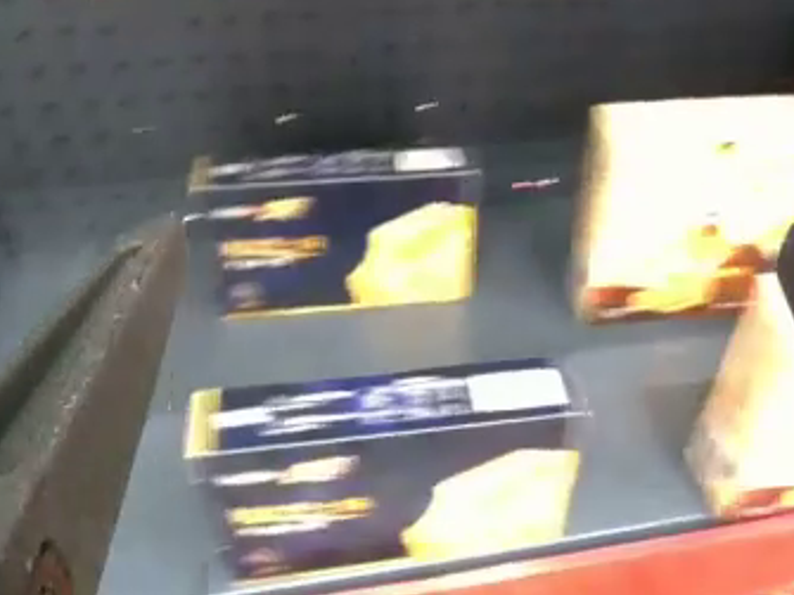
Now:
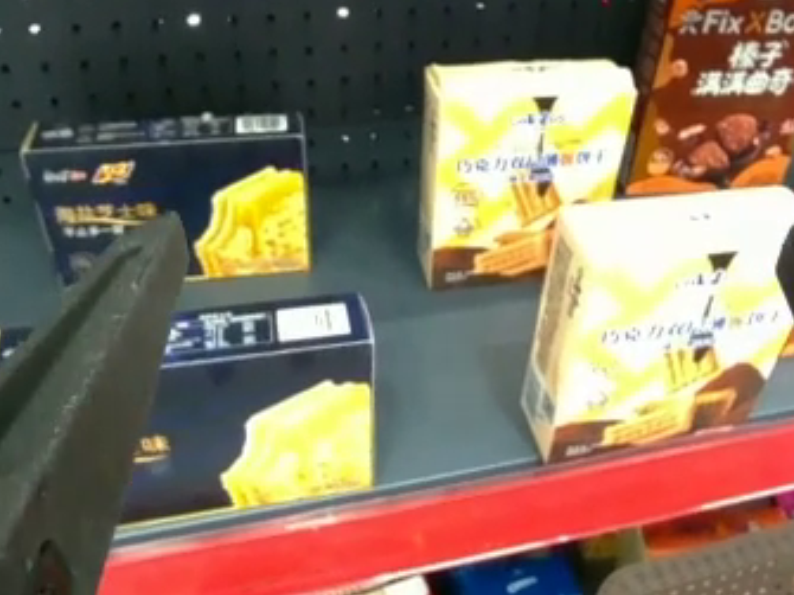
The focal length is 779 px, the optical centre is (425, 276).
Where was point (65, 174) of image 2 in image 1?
[229, 210]
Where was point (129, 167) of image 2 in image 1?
[292, 204]
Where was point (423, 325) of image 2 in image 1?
[581, 363]
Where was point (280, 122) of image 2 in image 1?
[444, 158]
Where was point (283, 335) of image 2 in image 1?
[487, 404]
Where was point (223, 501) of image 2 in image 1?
[402, 552]
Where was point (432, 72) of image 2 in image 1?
[600, 112]
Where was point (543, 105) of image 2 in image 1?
[726, 149]
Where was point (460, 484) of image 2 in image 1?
[635, 541]
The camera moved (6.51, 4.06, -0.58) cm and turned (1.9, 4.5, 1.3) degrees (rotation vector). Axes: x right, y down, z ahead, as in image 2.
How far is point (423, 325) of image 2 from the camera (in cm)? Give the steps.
Same point in image 1: (581, 363)
Lens distortion: small
Without the rotation = (581, 363) rotated by (-1.9, -4.5, -1.3) degrees = (521, 385)
Parallax in x = 521 − 423 = 98 px
Pixels from centre = 521 − 425 = 96 px
Depth = (focal length × move right − pixels from centre × move ahead) ÷ parallax = (779 × 6.51 − 96 × (-0.58)) ÷ 98 = (5071.29 − (-55.68)) ÷ 98 = 5126.97 ÷ 98 = 52.3 cm
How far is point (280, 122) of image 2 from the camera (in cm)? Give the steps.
Same point in image 1: (444, 158)
Lens distortion: small
Without the rotation = (444, 158) rotated by (-1.9, -4.5, -1.3) degrees = (380, 184)
Parallax in x = 380 − 280 = 100 px
Pixels from centre = 380 − 425 = -45 px
Depth = (focal length × move right − pixels from centre × move ahead) ÷ parallax = (779 × 6.51 − (-45) × (-0.58)) ÷ 100 = (5071.29 − 26.1) ÷ 100 = 5045.19 ÷ 100 = 50.5 cm
